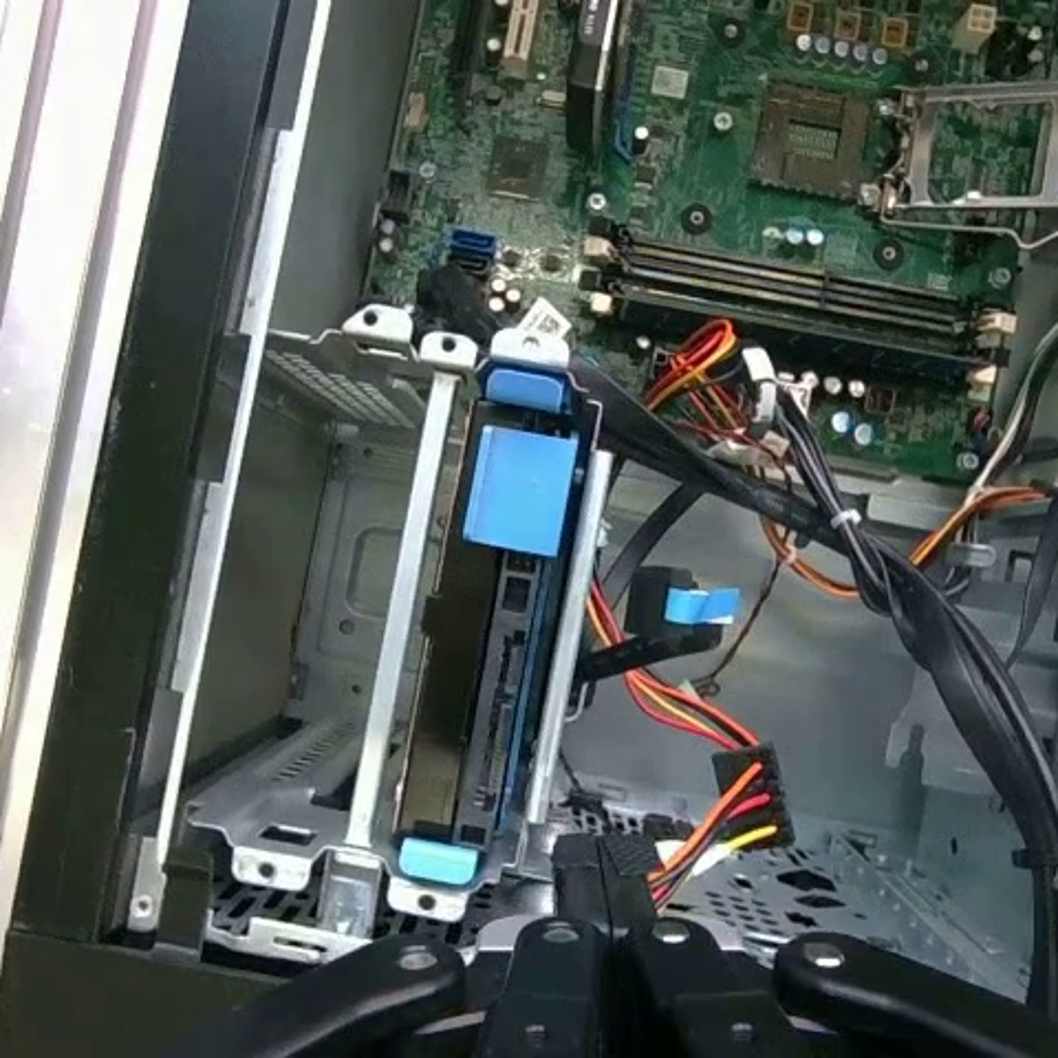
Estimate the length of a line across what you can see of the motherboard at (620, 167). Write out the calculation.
Actual size ~ 24.1 cm
Endpoints: (401, 124), (1019, 247)
Size in the image = sqrt((1019 - 401)**2 + (247 - 124)**2) = 630 px
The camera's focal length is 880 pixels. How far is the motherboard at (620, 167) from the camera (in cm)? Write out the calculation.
Depth = focal length * actual size / size in the image = 880 * 24.1 / 630 = 33.7 cm
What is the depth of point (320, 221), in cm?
26.2
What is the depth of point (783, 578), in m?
0.35
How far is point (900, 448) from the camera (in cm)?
33.3
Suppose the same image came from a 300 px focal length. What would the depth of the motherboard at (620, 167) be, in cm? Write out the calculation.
Depth = focal length * actual size / size in the image = 300 * 24.1 / 630 = 11.5 cm
